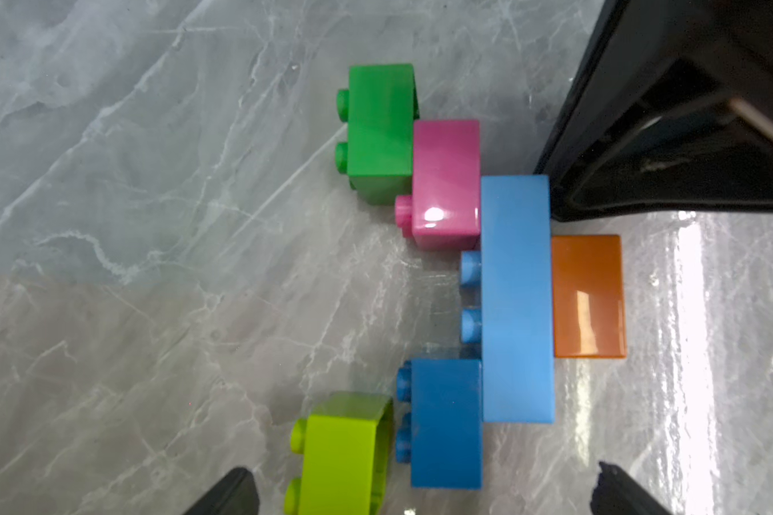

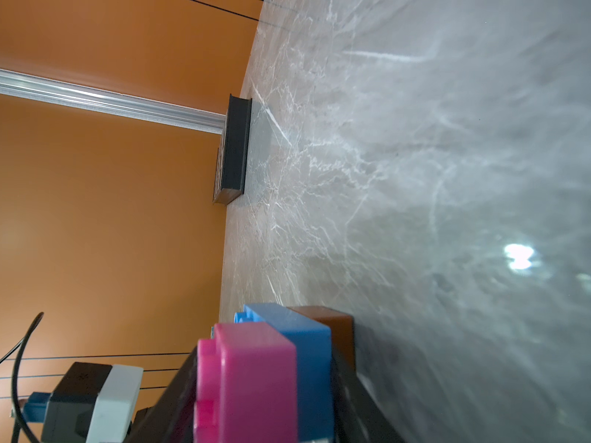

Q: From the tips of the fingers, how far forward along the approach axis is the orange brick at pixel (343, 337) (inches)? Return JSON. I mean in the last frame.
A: {"estimate_in": 0.4}
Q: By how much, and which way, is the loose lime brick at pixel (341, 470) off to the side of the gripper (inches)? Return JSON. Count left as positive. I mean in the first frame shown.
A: {"left_in": 0.9}
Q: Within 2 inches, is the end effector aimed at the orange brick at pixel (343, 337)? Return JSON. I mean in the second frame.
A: {"estimate": true}
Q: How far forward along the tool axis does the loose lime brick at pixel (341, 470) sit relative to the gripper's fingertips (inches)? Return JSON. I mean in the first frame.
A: {"estimate_in": 0.4}
